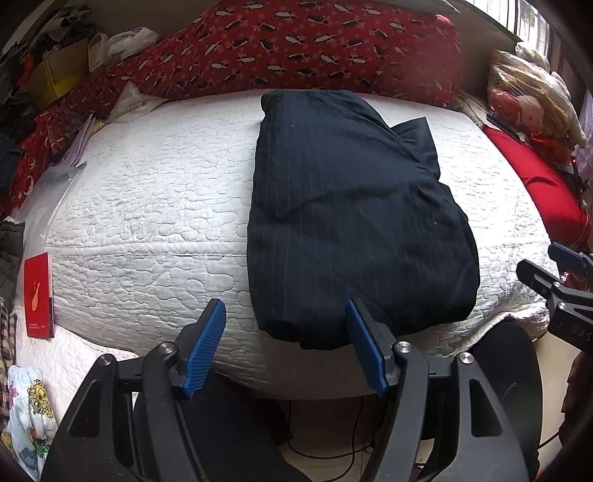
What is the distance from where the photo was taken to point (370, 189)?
17.2 cm

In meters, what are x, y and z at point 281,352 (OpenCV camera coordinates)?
(-0.009, 0.097, 0.197)

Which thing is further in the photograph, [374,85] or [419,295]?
[374,85]

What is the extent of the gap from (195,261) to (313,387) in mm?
172

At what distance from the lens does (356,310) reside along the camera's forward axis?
108 mm

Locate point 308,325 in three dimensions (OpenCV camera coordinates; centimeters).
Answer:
(1.1, 4.8, 13.7)

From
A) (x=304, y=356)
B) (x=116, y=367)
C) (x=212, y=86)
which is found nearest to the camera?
(x=116, y=367)

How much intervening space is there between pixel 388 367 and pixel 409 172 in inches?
6.99

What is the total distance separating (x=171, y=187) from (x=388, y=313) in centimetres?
28.4

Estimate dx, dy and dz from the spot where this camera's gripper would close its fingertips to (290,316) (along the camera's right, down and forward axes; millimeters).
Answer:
(0, 8, 9)

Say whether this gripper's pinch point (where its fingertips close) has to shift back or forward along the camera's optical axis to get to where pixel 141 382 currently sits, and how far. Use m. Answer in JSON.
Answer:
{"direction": "back", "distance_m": 0.075}

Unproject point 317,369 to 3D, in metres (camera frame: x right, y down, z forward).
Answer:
(0.025, 0.114, 0.193)

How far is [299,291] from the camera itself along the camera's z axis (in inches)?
5.71

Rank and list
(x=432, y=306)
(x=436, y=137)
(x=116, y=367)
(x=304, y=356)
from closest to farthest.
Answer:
(x=116, y=367)
(x=432, y=306)
(x=304, y=356)
(x=436, y=137)

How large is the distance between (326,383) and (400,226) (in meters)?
0.16

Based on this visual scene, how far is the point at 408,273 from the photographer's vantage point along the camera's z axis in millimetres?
145

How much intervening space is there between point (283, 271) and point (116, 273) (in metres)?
0.22

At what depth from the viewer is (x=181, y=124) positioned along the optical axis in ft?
1.16

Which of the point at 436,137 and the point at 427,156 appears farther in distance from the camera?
the point at 436,137

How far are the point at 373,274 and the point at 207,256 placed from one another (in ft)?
0.51

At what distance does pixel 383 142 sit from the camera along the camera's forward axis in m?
0.20

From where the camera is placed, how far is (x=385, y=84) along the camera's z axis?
0.45 metres

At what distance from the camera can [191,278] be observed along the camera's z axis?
21.1cm

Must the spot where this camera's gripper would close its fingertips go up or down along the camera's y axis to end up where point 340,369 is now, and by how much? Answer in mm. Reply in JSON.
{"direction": "down", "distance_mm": 79}

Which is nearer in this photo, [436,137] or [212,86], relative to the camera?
[436,137]

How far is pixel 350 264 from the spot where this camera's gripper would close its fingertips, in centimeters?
5.1

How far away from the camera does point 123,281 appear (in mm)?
215
